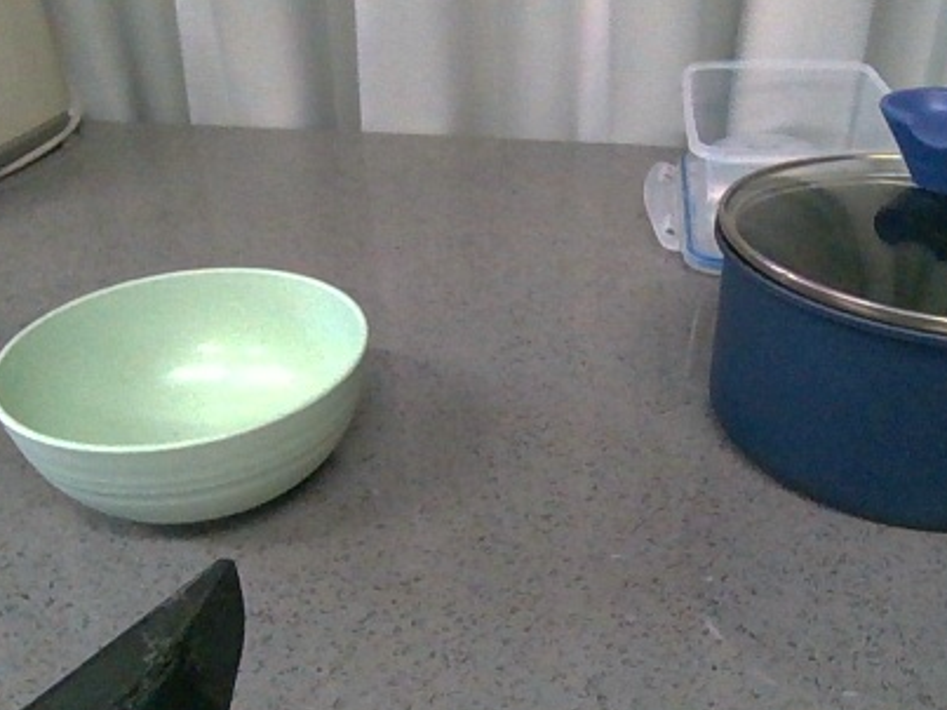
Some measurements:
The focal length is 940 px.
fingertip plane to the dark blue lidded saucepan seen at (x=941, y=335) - 19 cm.
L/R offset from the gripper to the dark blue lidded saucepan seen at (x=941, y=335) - Right by 12 cm.
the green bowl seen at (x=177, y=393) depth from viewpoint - 40 cm.
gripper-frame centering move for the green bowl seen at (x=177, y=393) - Left by 16 cm and down by 14 cm.
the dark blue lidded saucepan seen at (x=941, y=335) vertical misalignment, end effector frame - Down by 7 cm.
